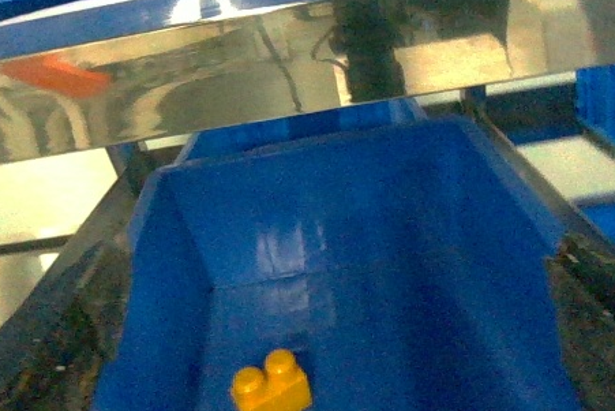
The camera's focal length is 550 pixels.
how far to strafe and how far to raise or lower to aim at the yellow block at 272,392
Answer in cm. Answer: 1.8 centimeters to the left and 35.9 centimeters down
fingertips to the yellow block at 272,392, forward component along the gripper's axis only? Answer in cm. Answer: About 21.9 centimeters
